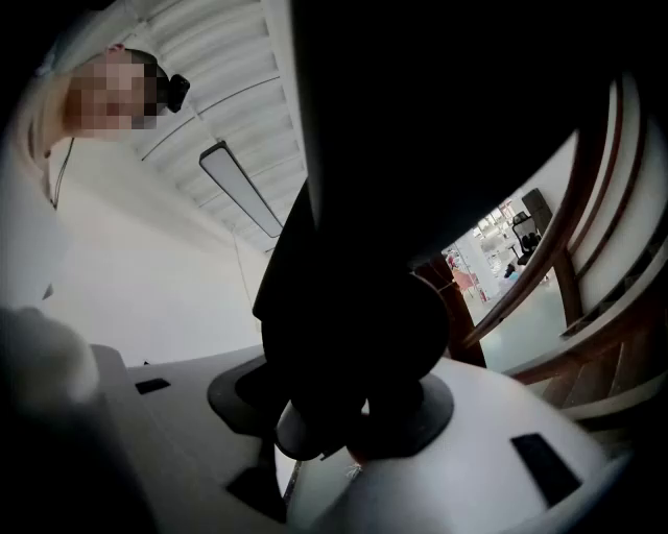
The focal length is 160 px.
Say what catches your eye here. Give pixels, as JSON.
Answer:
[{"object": "black nozzle", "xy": [355, 262]}]

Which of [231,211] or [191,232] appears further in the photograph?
[231,211]

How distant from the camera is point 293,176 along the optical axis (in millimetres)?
1567

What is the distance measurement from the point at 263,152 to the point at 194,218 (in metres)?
0.89

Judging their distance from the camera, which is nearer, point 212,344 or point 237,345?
point 212,344

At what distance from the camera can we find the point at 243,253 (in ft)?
6.51

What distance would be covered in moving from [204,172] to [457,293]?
1.93 m

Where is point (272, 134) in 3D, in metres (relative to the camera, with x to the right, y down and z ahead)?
(-0.507, -1.088, 1.031)

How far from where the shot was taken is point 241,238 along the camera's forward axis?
6.887 ft

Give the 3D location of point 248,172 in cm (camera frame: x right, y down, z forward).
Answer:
(-81.1, -88.4, 126.6)

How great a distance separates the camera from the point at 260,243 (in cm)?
249.6

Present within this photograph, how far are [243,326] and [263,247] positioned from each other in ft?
5.45

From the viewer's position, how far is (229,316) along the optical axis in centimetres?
118.7

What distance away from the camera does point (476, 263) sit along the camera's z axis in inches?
99.29

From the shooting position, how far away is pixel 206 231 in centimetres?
131.1

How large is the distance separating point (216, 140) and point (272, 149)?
19.14 inches

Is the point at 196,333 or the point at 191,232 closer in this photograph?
the point at 196,333

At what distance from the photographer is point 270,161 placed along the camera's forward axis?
1.26m
